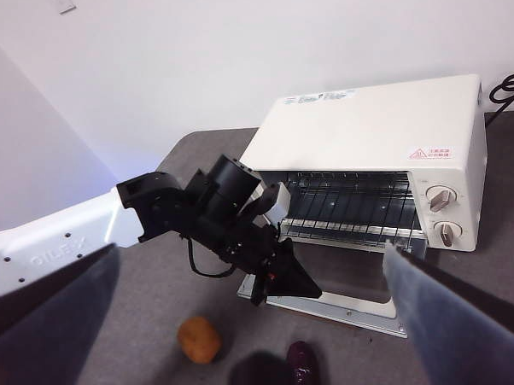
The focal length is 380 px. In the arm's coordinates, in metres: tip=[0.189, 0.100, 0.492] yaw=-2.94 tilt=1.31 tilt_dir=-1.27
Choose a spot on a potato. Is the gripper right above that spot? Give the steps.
Potato: at (200, 340)
Spot straight below the gripper: below the image
Offset right in the image ≈ 0.001 m
Offset up in the image ≈ -0.042 m (measured parallel to the ground, though from here the point appears above the landing spot)
Image right, in the arm's axes = (cos(yaw), sin(yaw)) = (cos(-2.94), sin(-2.94)) = (-0.980, -0.200)
Image up, in the arm's axes = (-sin(yaw), cos(yaw)) = (0.200, -0.980)
Move = offset right × image right + offset up × image up = 0.001 × (-0.980, -0.200) + (-0.042) × (0.200, -0.980) = (-0.009, 0.041) m
New position = tip + move = (0.189, 0.100) + (-0.009, 0.041) = (0.180, 0.141) m
Distance to move = √((-0.009)² + 0.041²) = 0.042 m
Lined up (within 0.02 m)? 0.042 ≥ 0.02, so no
